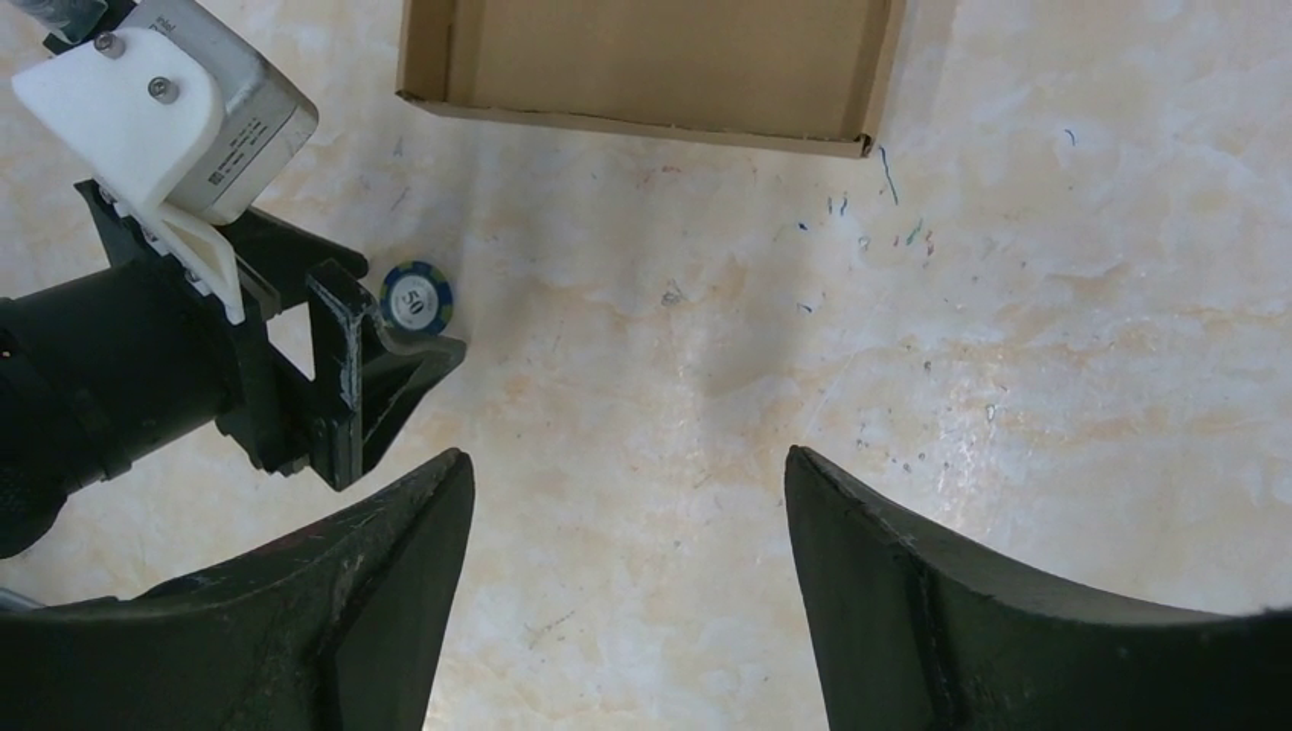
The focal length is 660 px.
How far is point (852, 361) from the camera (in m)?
0.274
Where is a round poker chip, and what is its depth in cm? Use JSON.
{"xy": [415, 288], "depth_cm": 32.1}
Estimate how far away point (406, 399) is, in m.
0.280
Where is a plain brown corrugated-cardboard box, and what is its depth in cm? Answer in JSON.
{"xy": [729, 72], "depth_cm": 27.6}
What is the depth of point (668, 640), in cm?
30.6
